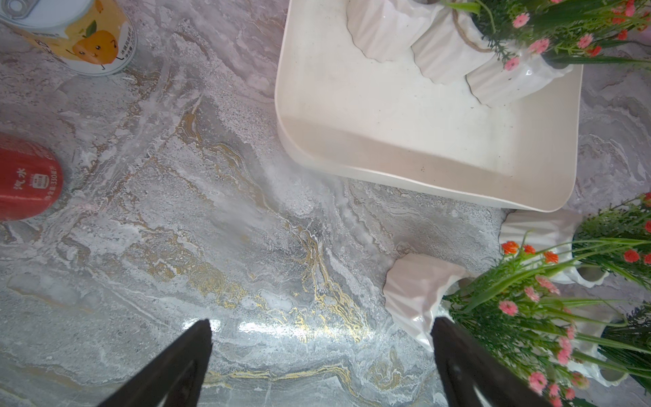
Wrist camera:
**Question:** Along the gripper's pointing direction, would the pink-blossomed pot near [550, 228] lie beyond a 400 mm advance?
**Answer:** No.

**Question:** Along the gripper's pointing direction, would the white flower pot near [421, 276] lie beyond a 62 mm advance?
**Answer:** Yes.

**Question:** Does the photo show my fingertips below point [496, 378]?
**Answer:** No.

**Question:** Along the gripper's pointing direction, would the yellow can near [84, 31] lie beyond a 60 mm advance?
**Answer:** Yes.

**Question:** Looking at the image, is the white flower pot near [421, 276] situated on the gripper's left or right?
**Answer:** Right.

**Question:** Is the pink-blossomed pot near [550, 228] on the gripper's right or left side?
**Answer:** Right.

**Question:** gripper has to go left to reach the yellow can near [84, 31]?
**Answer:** Yes.

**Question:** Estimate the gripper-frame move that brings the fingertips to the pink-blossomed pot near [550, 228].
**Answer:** 286 mm to the right, 71 mm down, 178 mm forward.

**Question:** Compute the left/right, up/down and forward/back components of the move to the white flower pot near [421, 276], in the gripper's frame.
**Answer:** 104 mm to the right, 88 mm down, 119 mm forward.

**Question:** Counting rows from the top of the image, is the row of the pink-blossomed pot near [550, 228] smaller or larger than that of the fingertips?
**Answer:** Smaller.

